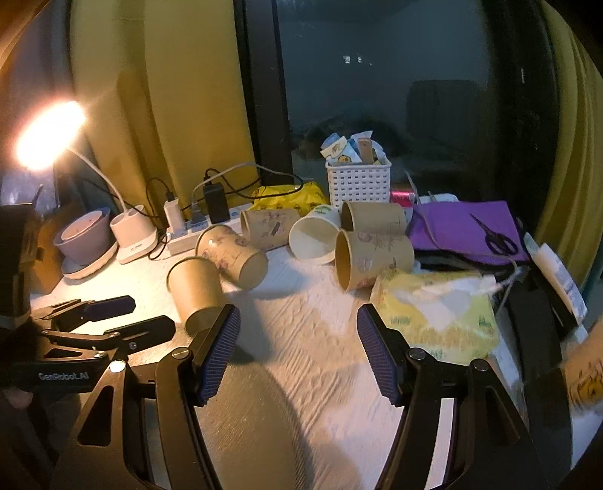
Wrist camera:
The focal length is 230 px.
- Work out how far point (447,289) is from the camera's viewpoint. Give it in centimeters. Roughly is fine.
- 16 centimeters.
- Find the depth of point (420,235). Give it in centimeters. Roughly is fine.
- 30 centimeters.
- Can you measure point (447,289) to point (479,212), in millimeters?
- 255 millimeters.
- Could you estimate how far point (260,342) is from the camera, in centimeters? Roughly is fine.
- 22 centimeters.
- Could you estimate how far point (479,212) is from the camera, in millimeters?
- 307 millimeters.
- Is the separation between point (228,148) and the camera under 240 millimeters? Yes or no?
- No.
